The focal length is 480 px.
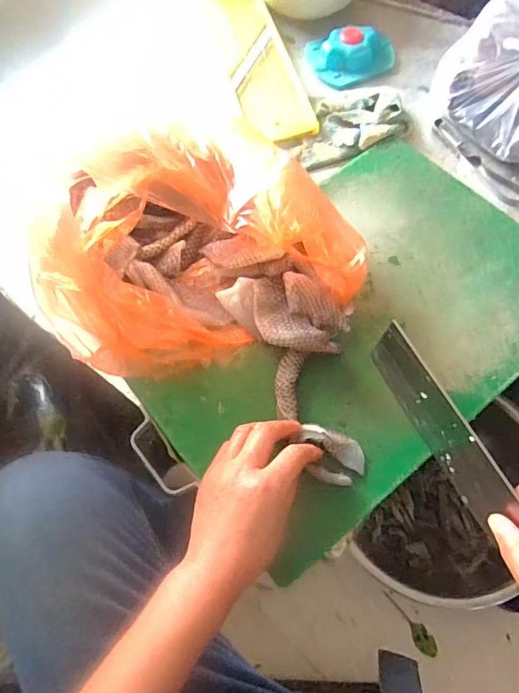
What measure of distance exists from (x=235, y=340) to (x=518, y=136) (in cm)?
43.6

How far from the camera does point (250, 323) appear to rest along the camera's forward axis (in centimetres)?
52.3

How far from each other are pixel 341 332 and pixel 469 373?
135mm

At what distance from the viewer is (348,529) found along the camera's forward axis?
44.1cm

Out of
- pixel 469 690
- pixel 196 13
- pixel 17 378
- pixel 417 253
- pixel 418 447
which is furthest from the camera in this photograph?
pixel 196 13

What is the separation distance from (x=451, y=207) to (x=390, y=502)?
48.9 cm

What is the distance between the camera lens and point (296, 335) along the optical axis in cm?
47.9

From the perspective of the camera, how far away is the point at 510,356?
496 millimetres

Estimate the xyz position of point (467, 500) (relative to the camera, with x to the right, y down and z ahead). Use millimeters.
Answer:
(189, 140, 436)

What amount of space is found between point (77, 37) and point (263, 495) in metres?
0.856

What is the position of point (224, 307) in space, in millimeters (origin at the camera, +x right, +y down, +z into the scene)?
(-38, -43, 529)

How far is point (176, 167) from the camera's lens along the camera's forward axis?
492 mm

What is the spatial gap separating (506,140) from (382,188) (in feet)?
0.541

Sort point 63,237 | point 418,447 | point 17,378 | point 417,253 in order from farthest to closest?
point 17,378, point 417,253, point 418,447, point 63,237

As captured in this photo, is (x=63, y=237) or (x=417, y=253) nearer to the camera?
(x=63, y=237)

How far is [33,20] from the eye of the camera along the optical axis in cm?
103.9

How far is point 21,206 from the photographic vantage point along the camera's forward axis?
68.8 centimetres

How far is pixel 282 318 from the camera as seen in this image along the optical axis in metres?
0.501

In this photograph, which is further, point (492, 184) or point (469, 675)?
point (469, 675)

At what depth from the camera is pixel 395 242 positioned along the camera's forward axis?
0.568 meters

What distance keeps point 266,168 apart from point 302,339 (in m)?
0.191

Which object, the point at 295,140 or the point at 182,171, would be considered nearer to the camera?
the point at 182,171

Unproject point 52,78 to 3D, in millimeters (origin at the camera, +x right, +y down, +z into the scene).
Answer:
(-325, -419, 773)
